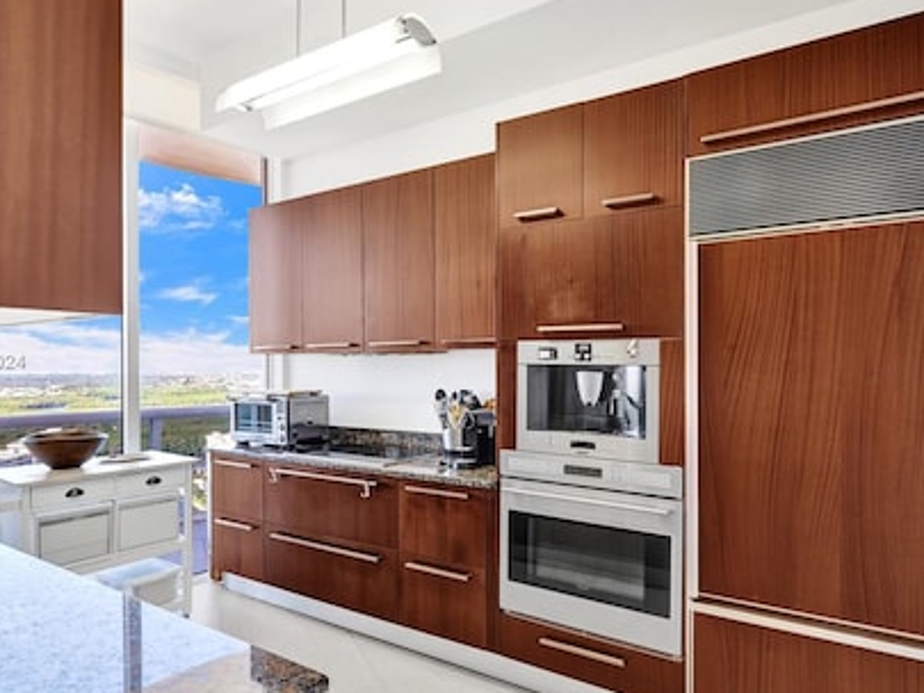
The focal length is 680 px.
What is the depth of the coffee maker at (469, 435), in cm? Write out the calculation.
Edge pixels: (470, 410), (470, 468)
Real size ≈ 28.3 cm
Size in pixels = 468 − 410 = 58 px
Depth = focal length × real size ÷ size in pixels = 680 × 28.3 ÷ 58 = 331.8 cm
